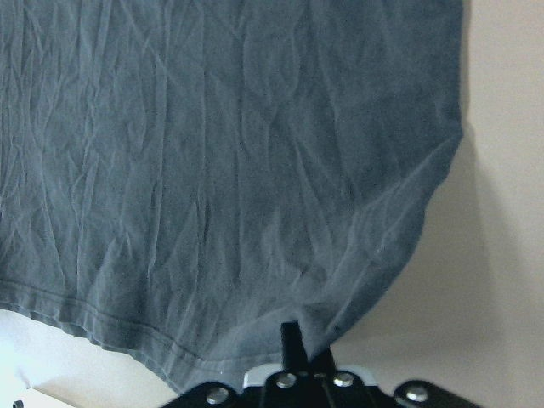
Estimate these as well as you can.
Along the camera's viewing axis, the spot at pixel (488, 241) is 7.4 in out.
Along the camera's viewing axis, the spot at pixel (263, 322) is 9.5 in out.
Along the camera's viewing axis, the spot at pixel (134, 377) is 12.7 in out.
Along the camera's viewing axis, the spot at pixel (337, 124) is 8.7 in out.
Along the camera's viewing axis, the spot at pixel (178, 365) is 11.3 in out.
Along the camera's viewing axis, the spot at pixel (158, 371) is 11.9 in out.
